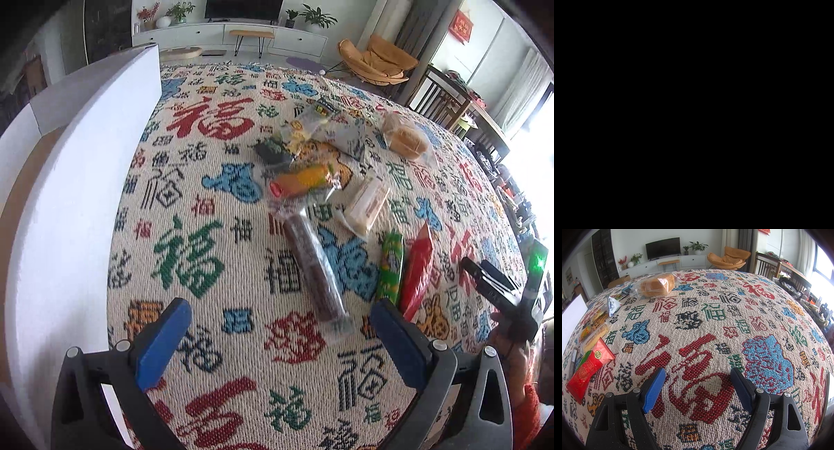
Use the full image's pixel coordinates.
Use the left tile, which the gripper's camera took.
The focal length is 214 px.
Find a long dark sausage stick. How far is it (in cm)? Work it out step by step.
Location: (313, 274)
Edge pixels: (302, 276), (329, 265)
Span in pixels = sqrt((329 - 302)^2 + (276 - 265)^2) = 29 px
True span: about 2.4 cm
Distance from the camera = focal length * true span / span in pixels = 214 * 2.4 / 29 = 17.7 cm
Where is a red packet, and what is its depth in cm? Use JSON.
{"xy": [417, 274], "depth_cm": 17.1}
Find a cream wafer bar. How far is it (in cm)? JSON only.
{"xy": [367, 204], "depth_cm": 20.9}
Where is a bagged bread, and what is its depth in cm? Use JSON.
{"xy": [407, 137], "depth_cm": 26.5}
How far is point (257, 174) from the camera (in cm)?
21.7
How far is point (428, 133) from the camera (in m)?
0.42
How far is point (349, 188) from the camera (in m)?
0.24
